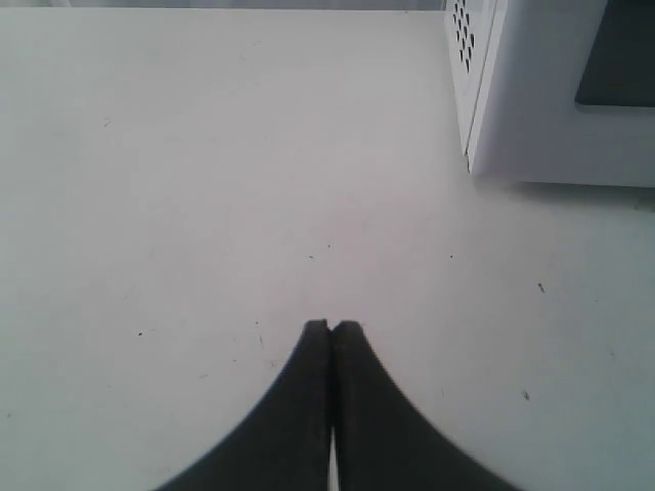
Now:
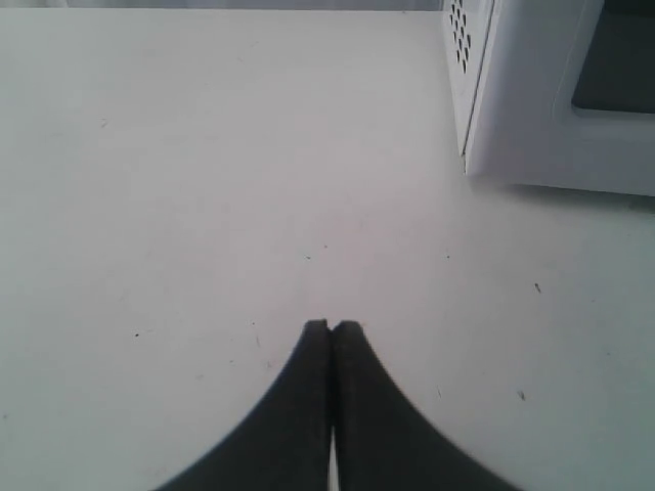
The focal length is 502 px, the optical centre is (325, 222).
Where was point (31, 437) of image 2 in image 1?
[32, 437]
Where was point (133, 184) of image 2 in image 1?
[135, 184]
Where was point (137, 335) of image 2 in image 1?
[140, 334]
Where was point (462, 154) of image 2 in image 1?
[465, 154]
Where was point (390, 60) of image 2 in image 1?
[393, 60]
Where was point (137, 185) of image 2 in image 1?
[139, 185]
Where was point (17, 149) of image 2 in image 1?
[20, 149]
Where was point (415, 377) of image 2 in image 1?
[417, 378]
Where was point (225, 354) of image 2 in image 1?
[227, 354]
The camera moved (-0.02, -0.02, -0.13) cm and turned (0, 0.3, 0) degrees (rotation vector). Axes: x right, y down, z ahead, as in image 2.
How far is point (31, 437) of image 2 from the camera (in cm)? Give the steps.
Match in image 1: (32, 437)
Lens distortion: small
Without the rotation = (32, 437) rotated by (0, -0.3, 0) degrees = (28, 438)
Shift in x = 28 - 31 = -3 px, too small to triangulate
Estimated depth ~ 23.7 cm
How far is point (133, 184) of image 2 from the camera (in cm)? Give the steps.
Match in image 1: (135, 184)
Lens distortion: small
Without the rotation = (135, 184) rotated by (0, -0.3, 0) degrees = (132, 184)
Shift in x = 132 - 133 = -1 px, too small to triangulate
Estimated depth ~ 38.9 cm
